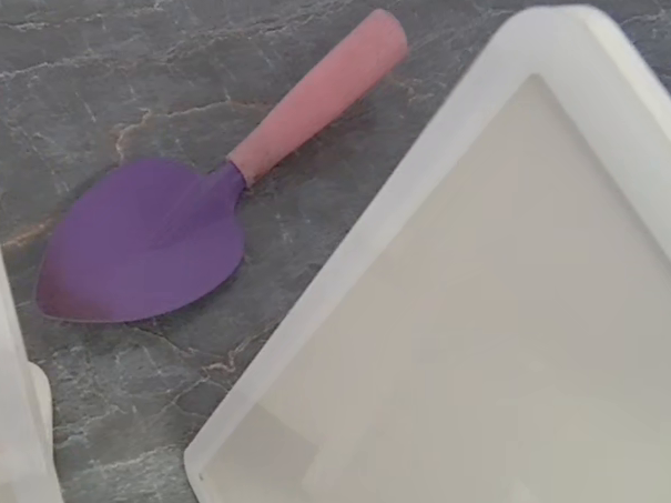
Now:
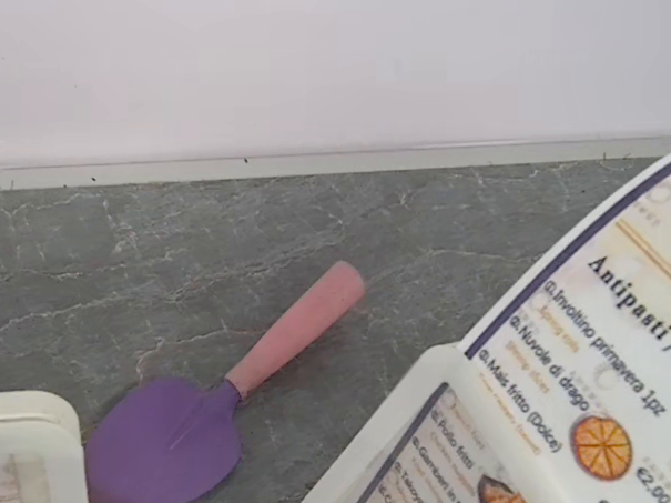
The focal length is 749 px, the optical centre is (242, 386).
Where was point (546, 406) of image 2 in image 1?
moved
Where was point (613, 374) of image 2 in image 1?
moved
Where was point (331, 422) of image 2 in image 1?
[356, 218]
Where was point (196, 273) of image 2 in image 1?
[194, 30]
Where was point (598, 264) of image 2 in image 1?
moved
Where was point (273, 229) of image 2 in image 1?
out of view
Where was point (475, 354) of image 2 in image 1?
moved
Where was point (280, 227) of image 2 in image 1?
out of view
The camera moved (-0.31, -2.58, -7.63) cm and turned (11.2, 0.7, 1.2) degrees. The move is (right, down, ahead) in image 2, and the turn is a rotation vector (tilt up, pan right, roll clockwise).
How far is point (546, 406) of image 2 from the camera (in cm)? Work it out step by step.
Same point in image 1: it moved, so can't triangulate
Depth ≈ 19.6 cm
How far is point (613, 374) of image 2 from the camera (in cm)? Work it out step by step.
Same point in image 1: it moved, so can't triangulate
Depth ≈ 18.3 cm
